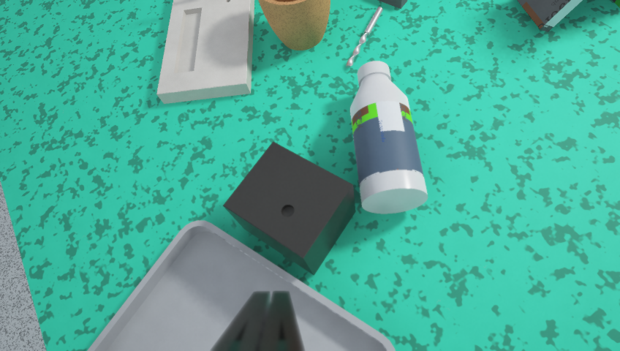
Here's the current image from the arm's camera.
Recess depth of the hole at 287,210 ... 0.4 centimetres
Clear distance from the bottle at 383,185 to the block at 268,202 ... 0.5 centimetres
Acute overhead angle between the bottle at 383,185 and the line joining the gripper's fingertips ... 88°
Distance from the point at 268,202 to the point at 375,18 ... 25.5 centimetres
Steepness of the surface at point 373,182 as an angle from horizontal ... 38°
